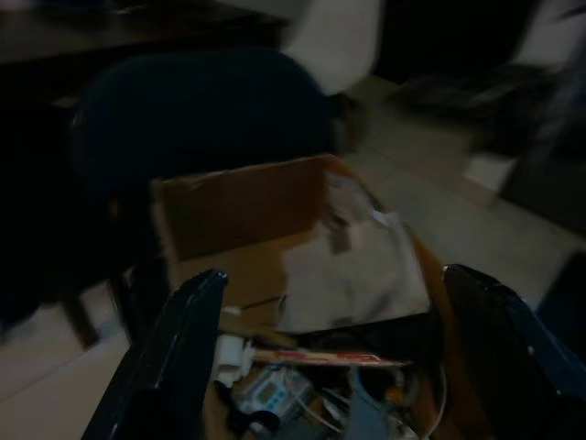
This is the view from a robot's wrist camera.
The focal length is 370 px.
- For my depth test, please say which of the spot at [14, 327] and the spot at [382, 371] is the farther object.
- The spot at [14, 327]
- How far off is the spot at [333, 282] from the spot at [387, 230]?
- 4.3 inches
- Is it the spot at [208, 304] or the spot at [333, 282] that's farther from the camera?
- The spot at [333, 282]
- Let me know the depth of the spot at [387, 230].
- 19.4 inches
- What's the distance to the spot at [171, 198] from the camera position?
- 21.7 inches
